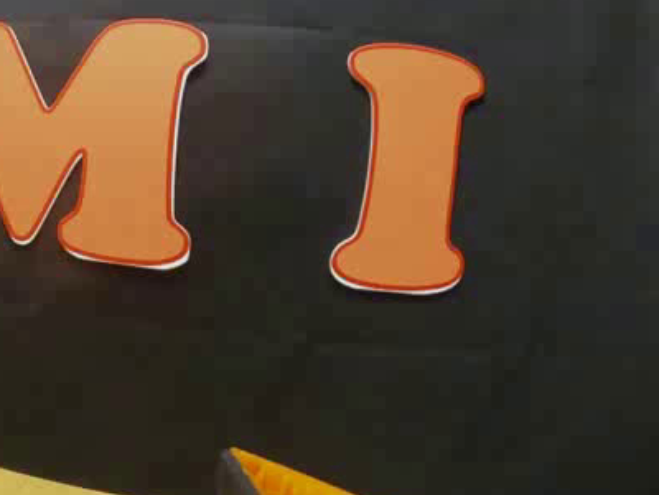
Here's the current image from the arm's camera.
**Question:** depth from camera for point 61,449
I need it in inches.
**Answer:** 22.9 in.

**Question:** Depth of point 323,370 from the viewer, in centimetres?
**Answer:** 59.7 cm.

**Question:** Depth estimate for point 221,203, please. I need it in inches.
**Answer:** 21.5 in.

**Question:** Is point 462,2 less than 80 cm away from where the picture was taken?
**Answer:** Yes.

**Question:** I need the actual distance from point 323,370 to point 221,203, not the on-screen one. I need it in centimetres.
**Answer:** 24.0 cm.

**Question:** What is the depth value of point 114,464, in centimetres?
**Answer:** 59.8 cm.

